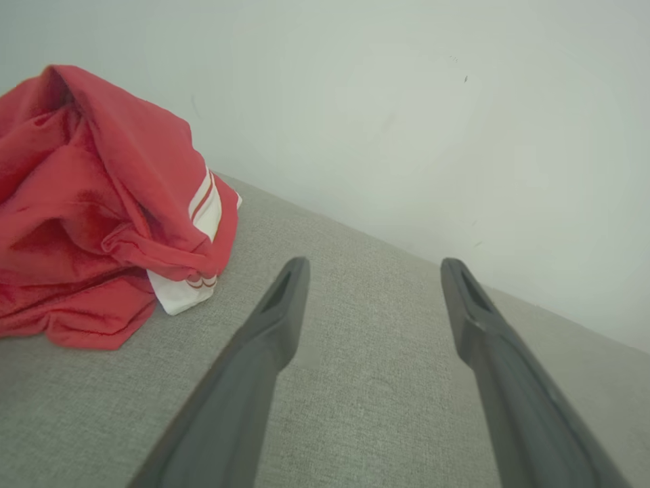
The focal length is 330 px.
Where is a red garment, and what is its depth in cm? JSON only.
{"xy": [72, 178], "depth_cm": 16.3}
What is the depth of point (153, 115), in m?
0.227
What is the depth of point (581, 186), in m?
0.590
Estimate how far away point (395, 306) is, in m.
0.341
